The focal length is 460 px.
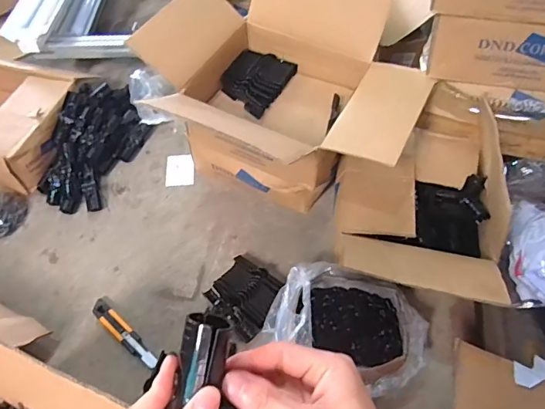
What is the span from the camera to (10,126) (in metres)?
1.068

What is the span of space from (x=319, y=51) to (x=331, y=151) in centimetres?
30.2

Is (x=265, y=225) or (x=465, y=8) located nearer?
(x=465, y=8)

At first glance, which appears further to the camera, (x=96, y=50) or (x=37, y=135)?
(x=96, y=50)

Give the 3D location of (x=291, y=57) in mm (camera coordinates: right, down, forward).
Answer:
(43, -336, 1046)

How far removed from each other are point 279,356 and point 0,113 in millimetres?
1089

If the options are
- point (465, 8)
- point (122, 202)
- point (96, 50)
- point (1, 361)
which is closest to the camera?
point (1, 361)

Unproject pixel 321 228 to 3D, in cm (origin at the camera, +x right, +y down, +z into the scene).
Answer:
(11.1, 5.5, 103.5)

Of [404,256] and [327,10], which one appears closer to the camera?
[404,256]

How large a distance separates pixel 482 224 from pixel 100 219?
81.5 cm

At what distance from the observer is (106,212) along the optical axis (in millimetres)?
1061

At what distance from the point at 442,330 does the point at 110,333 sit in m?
0.636

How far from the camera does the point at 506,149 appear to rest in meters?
1.044

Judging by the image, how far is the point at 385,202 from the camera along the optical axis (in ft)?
3.083

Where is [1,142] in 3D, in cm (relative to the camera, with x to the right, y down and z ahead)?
(-60.6, -13.9, 102.4)

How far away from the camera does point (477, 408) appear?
0.758 meters

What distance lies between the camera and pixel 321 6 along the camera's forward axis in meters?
0.972

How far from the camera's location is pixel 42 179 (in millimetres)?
1080

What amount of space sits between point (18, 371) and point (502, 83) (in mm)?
915

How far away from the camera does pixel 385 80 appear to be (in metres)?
0.896

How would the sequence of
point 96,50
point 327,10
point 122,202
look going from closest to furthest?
1. point 327,10
2. point 122,202
3. point 96,50

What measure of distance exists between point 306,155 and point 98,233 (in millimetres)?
517

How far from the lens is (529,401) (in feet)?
2.512
